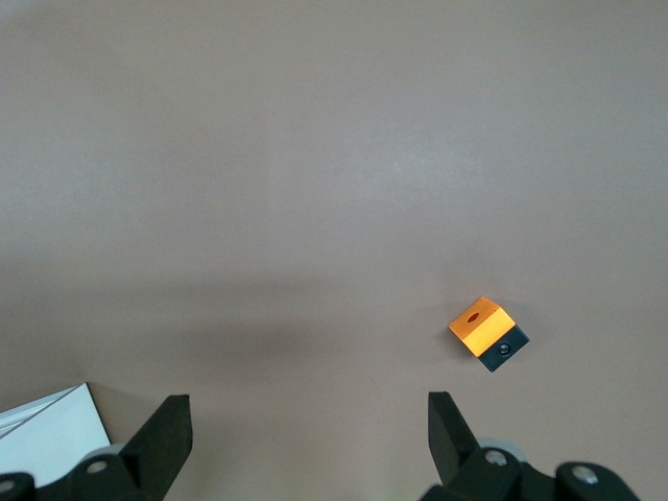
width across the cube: 9 cm
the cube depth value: 56 cm
